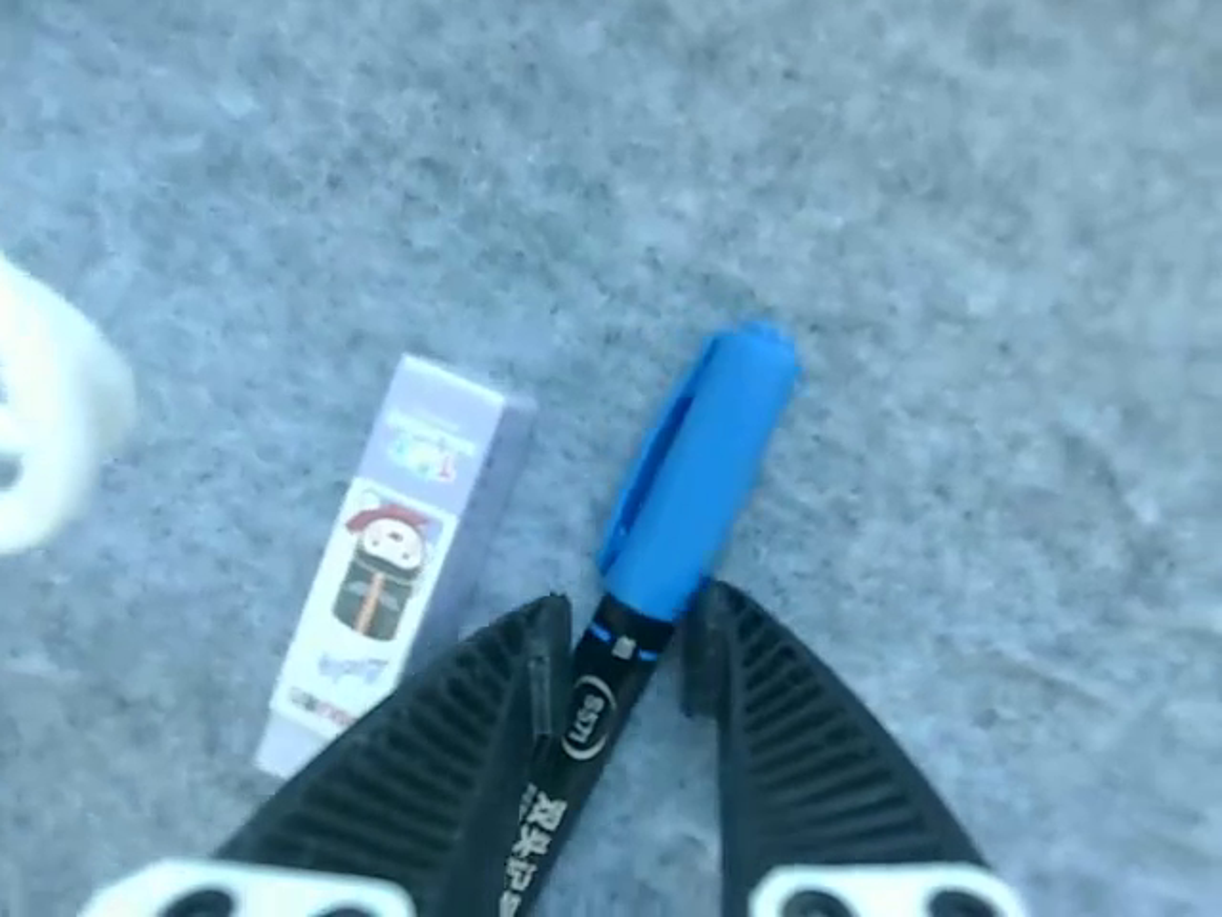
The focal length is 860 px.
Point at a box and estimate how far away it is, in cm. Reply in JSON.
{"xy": [447, 444], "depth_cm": 12.5}
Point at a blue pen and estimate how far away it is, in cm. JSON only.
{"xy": [694, 472], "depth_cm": 12.7}
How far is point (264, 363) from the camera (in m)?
0.143
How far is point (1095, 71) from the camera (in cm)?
12.1
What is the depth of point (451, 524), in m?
0.125
